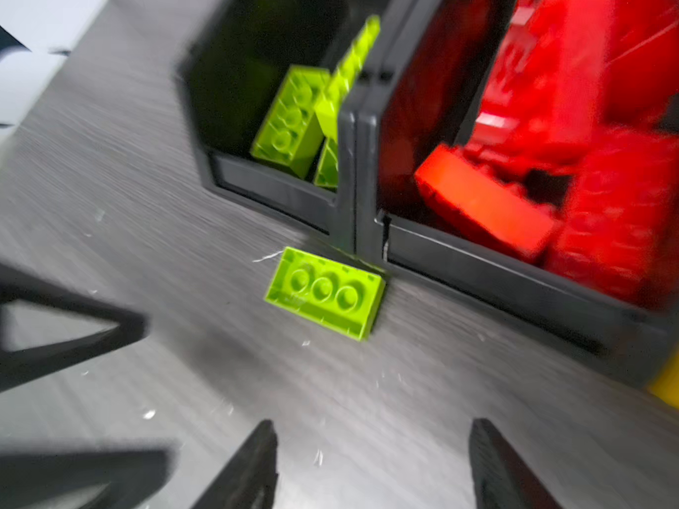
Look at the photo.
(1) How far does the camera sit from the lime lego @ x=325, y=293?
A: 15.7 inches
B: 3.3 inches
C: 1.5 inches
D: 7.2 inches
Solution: D
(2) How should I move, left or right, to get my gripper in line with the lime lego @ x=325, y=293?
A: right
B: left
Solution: B
